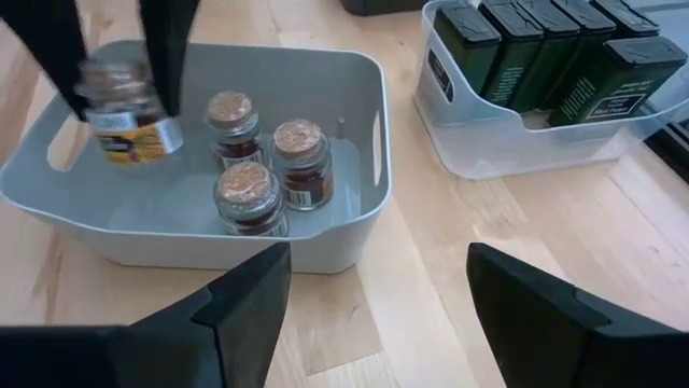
Relative to the gripper, the grey bin at (x=142, y=215) is on the left.
Aligning the TCP with the small round jar at (x=248, y=197) requires a shift to the left.
In this image, the depth of the grey bin at (x=142, y=215) is roughly 25.2 centimetres.
